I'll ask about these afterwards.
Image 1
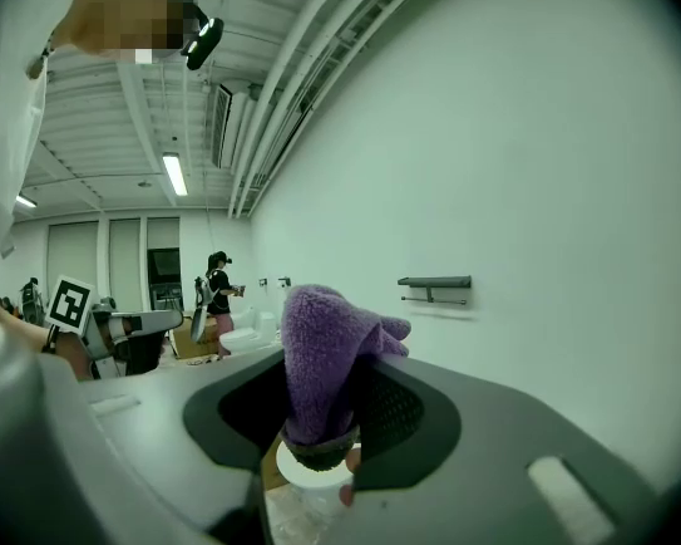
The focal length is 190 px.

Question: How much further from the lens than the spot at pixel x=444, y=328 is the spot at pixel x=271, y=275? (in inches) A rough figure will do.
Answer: 80 inches

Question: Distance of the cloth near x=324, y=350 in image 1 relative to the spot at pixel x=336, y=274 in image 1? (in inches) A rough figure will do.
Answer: 52 inches

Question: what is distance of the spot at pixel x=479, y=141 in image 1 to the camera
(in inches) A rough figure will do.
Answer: 21 inches

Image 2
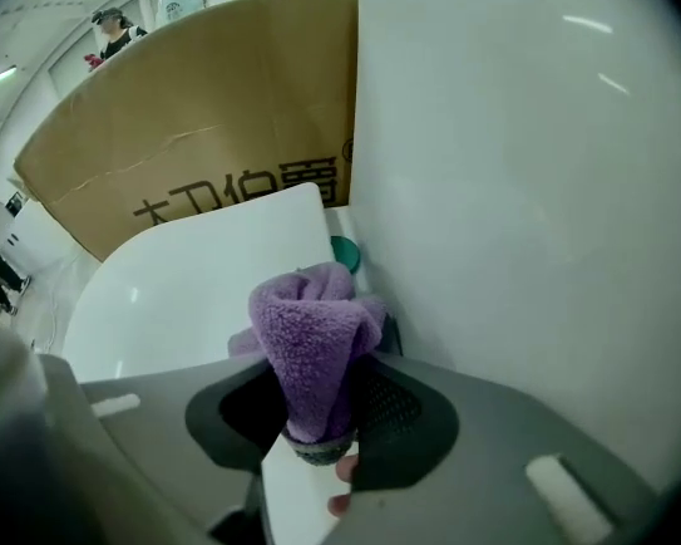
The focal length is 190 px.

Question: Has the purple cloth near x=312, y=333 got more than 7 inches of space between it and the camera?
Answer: nope

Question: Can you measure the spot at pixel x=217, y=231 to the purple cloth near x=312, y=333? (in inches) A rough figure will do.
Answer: 8 inches

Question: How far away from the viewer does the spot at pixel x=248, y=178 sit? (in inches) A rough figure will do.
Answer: 9 inches

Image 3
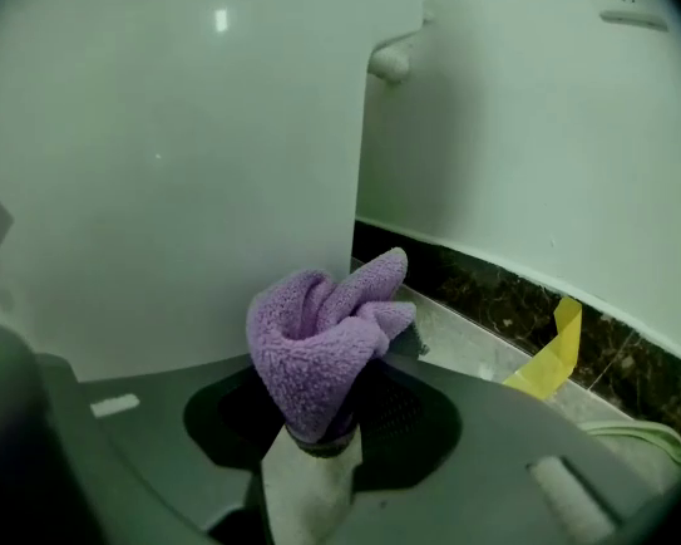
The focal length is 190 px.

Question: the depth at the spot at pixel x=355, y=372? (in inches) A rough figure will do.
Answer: 3 inches

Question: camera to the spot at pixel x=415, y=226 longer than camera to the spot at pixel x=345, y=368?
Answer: yep

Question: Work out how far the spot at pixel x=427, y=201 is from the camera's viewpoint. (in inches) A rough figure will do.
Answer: 11 inches

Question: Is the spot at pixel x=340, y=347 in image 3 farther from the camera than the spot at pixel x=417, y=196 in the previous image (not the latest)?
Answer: nope

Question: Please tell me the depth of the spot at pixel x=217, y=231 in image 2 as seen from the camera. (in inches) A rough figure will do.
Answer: 8 inches

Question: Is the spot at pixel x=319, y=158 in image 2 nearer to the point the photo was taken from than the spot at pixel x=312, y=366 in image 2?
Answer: nope

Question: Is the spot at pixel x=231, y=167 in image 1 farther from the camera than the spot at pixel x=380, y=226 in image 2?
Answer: yep

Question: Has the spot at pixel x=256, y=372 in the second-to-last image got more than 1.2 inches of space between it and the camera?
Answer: yep

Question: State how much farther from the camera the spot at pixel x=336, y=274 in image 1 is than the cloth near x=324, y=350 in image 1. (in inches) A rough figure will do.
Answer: 52 inches

